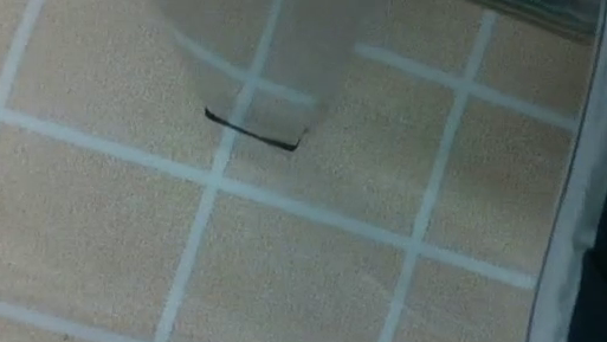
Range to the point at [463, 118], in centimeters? 24.7
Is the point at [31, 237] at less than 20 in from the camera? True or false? true
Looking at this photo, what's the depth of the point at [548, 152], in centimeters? 24.8
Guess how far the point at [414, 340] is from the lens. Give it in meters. 0.243
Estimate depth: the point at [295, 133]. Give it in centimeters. 24.2
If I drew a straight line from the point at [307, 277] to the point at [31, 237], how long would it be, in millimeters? 60
